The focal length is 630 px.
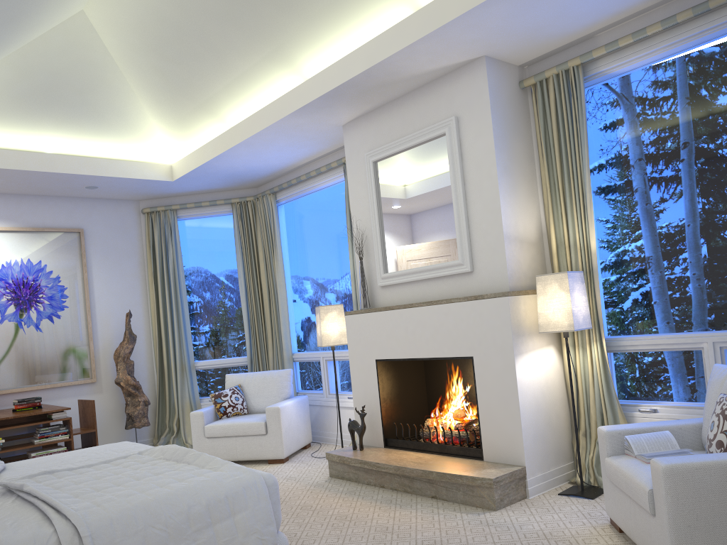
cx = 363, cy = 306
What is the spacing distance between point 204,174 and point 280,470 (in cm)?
270

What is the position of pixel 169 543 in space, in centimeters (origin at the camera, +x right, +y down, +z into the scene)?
(-63, 77, 204)

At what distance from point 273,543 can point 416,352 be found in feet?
6.47

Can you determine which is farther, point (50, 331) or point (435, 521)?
point (50, 331)

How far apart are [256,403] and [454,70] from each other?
10.3ft

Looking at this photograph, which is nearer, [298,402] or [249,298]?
[298,402]

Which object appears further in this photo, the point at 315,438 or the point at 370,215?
the point at 315,438

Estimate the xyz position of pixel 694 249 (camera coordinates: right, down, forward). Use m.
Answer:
(1.71, -0.29, 3.24)

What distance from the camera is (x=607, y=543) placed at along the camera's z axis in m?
2.68

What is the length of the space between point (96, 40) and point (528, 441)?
13.4 feet

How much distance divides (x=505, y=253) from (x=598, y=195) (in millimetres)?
645

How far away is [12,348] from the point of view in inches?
218

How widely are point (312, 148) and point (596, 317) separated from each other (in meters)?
2.73

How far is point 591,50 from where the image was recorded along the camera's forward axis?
3.53 m

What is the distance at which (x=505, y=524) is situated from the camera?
120 inches

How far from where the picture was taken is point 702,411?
3191 mm

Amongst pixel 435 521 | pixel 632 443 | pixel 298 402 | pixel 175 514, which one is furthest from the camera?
pixel 298 402

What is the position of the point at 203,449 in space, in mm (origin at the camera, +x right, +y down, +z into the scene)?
(-1302, 1166, 5112)

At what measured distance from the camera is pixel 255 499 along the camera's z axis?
2253 millimetres

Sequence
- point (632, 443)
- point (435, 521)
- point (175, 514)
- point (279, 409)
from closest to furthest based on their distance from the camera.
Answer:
point (175, 514) < point (632, 443) < point (435, 521) < point (279, 409)

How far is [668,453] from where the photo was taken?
2.56 metres

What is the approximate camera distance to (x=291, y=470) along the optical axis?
469 centimetres

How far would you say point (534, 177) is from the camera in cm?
383
